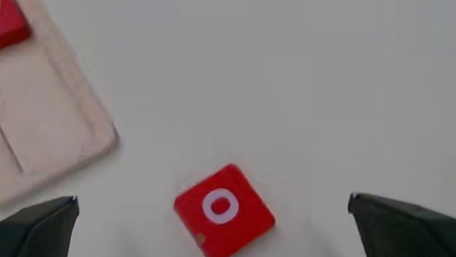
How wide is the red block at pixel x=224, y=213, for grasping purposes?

3.2 cm

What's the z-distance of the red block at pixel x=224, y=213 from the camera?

17.0 cm

